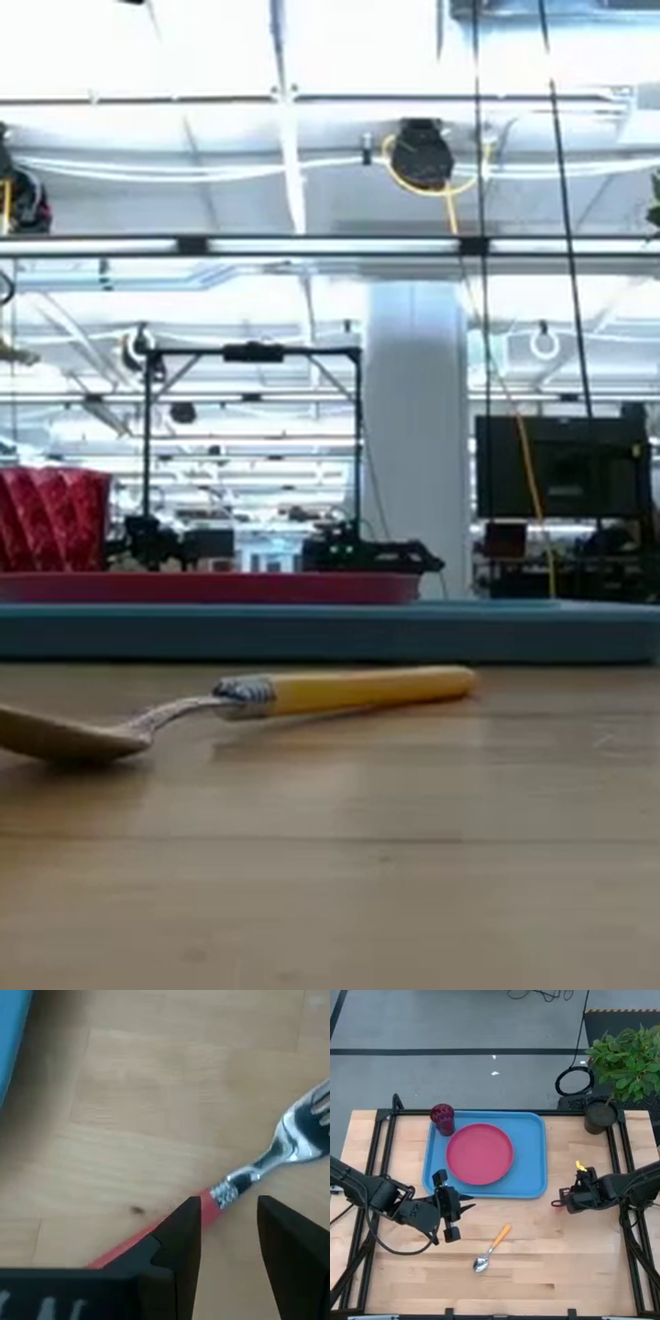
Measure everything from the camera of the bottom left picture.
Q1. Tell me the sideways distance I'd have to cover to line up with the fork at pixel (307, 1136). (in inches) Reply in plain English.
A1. About 1.4 inches to the right.

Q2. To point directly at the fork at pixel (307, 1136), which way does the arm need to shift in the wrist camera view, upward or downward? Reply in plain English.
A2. Should be up.

